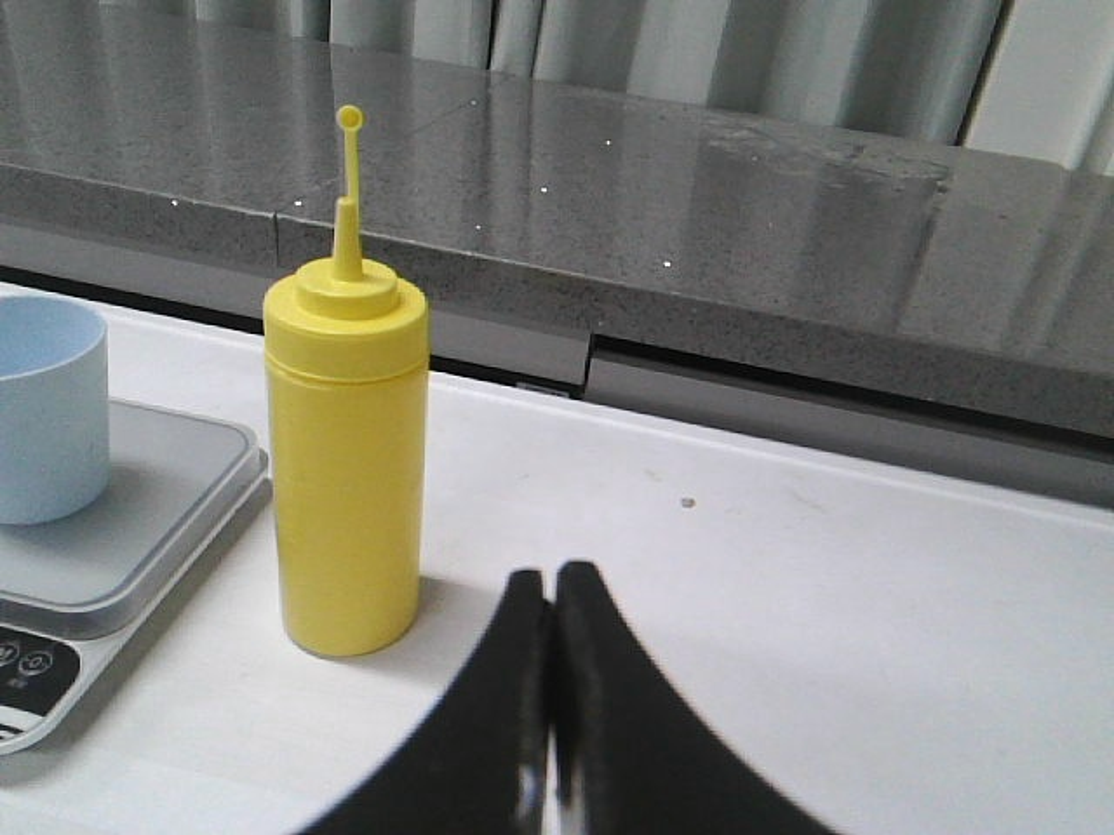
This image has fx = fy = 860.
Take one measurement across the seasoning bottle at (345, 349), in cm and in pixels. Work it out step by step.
Actual size ≈ 23.3 cm
Edges: (345, 106), (345, 654)
Size in pixels = 654 − 106 = 548 px
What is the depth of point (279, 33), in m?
1.134
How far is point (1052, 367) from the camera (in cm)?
50.9
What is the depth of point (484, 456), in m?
0.531
